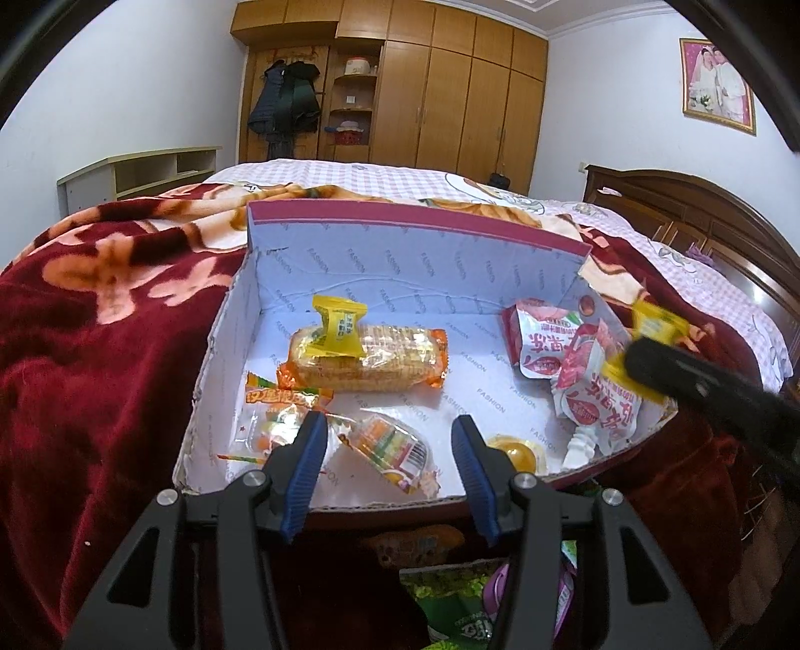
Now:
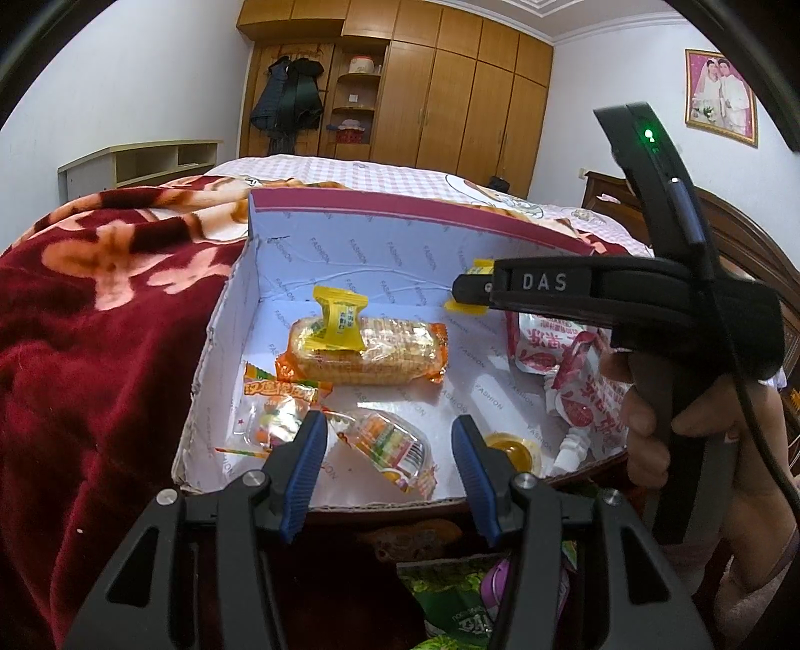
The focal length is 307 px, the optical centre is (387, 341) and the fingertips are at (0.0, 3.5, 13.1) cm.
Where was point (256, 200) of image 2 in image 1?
[254, 213]
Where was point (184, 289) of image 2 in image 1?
[184, 301]
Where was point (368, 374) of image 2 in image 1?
[368, 381]
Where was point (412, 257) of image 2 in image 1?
[410, 264]
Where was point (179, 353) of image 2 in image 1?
[181, 366]
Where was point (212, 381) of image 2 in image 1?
[214, 390]
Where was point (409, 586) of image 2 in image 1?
[412, 592]
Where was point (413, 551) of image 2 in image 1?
[416, 556]
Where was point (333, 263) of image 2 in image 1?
[332, 273]
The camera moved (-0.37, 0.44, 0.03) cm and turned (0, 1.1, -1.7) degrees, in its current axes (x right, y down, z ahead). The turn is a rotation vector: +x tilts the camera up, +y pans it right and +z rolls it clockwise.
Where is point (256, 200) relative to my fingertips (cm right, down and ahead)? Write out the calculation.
Match in image 1: (254, 213)
Lens distortion: too large to triangulate
Depth ≈ 17.1 cm
Right of the camera ≈ -8.5 cm
Down from the camera ≈ -9.1 cm
From the fingertips = (right, down, depth) - fingertips = (-8.5, -9.1, 17.1) - (0.0, 3.5, 13.1) = (-8.5, -12.6, 4.0) cm
If I closed now, would that point be between the fingertips? no
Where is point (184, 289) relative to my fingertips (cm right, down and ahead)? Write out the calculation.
Match in image 1: (184, 301)
Lens distortion: too large to triangulate
Depth ≈ 20.5 cm
Right of the camera ≈ -16.3 cm
Down from the camera ≈ -4.2 cm
From the fingertips = (right, down, depth) - fingertips = (-16.3, -4.2, 20.5) - (0.0, 3.5, 13.1) = (-16.3, -7.7, 7.4) cm
If I closed now, would that point be between the fingertips? no
